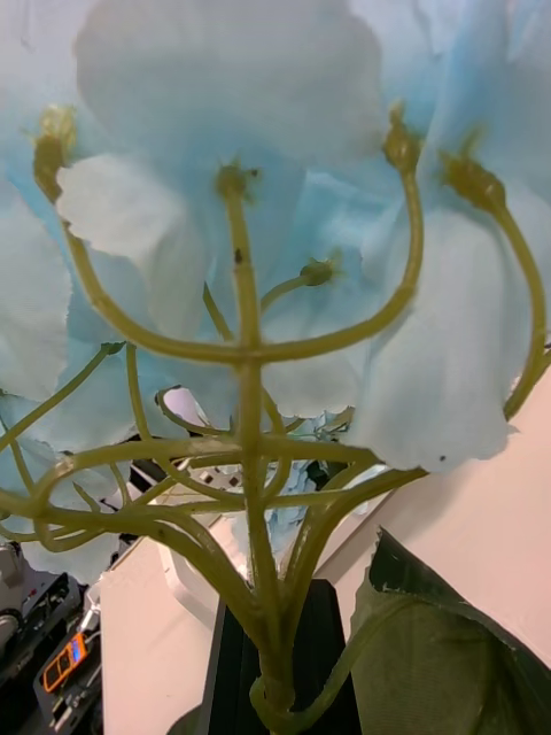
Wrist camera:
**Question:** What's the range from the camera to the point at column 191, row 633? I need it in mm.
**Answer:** The estimated depth of the point at column 191, row 633 from the camera is 595 mm.

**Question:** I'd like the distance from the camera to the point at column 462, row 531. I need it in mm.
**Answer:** The camera is separated from the point at column 462, row 531 by 455 mm.

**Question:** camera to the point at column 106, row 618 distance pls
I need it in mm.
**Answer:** The camera sees the point at column 106, row 618 at a depth of 746 mm.

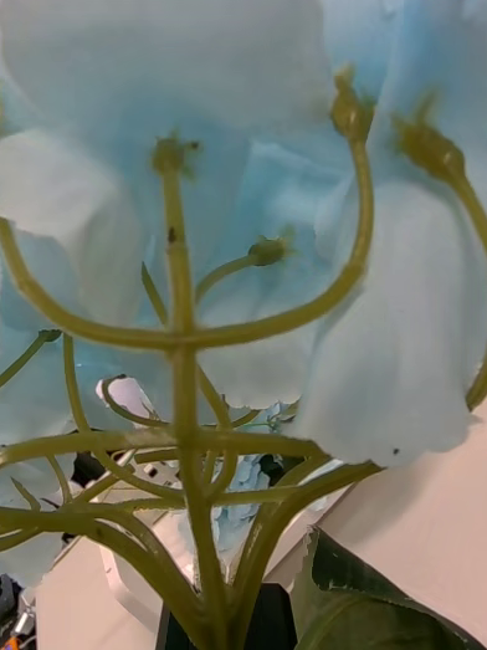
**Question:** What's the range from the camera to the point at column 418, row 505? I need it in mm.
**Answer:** The estimated depth of the point at column 418, row 505 from the camera is 480 mm.

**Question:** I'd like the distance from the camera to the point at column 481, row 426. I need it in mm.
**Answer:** The camera is separated from the point at column 481, row 426 by 501 mm.

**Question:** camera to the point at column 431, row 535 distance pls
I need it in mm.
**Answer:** The camera sees the point at column 431, row 535 at a depth of 447 mm.

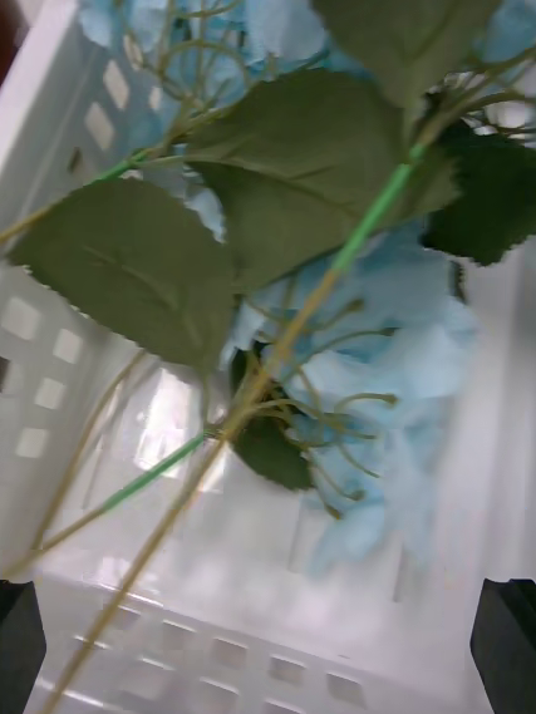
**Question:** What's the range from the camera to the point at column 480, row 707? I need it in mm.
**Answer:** The estimated depth of the point at column 480, row 707 from the camera is 231 mm.

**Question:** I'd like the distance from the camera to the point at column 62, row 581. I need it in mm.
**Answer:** The camera is separated from the point at column 62, row 581 by 243 mm.

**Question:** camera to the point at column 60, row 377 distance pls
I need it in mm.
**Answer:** The camera sees the point at column 60, row 377 at a depth of 255 mm.

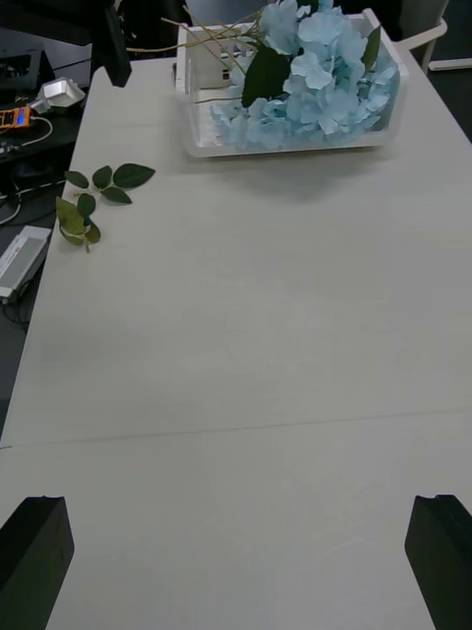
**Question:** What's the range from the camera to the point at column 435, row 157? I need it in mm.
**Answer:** The estimated depth of the point at column 435, row 157 from the camera is 674 mm.

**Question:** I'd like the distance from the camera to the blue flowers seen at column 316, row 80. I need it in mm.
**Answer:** The camera is separated from the blue flowers seen at column 316, row 80 by 554 mm.

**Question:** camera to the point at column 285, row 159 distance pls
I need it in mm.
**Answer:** The camera sees the point at column 285, row 159 at a depth of 686 mm.

